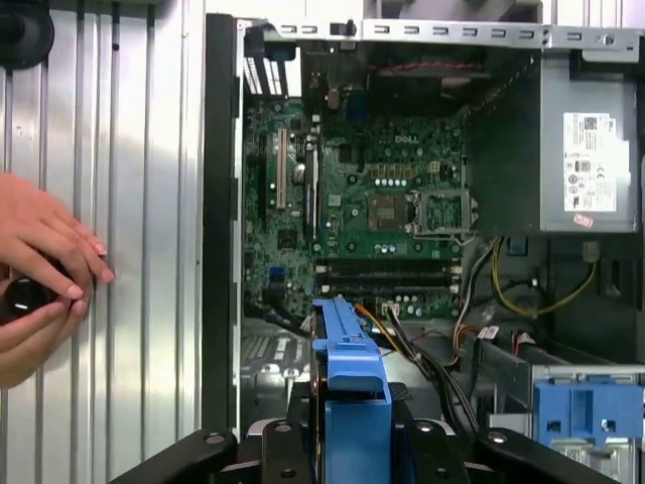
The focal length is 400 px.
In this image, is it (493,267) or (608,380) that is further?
(493,267)

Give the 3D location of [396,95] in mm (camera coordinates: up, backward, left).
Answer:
(133, -352, -67)

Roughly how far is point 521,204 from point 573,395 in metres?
0.157

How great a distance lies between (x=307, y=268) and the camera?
1.463 feet

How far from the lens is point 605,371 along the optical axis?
305 millimetres

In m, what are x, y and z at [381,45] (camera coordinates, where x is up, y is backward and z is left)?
(0.151, -0.300, -0.046)

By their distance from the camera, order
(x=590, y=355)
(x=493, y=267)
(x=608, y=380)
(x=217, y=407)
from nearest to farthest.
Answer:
(x=217, y=407), (x=608, y=380), (x=590, y=355), (x=493, y=267)

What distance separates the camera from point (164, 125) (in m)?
0.461

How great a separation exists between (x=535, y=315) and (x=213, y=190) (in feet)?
1.153

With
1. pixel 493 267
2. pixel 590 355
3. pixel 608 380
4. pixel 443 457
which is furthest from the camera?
pixel 493 267

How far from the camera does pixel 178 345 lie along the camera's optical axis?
45.9cm

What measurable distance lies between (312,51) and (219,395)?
27.7cm

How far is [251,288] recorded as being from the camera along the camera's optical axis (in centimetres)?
44.1

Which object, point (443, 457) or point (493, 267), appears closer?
point (443, 457)

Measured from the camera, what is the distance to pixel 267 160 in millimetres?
442

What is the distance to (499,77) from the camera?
356 millimetres

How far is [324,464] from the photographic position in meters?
0.126

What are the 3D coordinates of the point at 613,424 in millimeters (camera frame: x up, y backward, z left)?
(-137, -304, -226)

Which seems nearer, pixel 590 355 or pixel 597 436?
pixel 597 436

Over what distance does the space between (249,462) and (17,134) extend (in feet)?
1.683

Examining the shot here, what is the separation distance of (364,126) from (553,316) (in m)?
0.296

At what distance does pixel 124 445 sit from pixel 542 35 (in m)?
0.575

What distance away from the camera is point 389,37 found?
0.963 feet
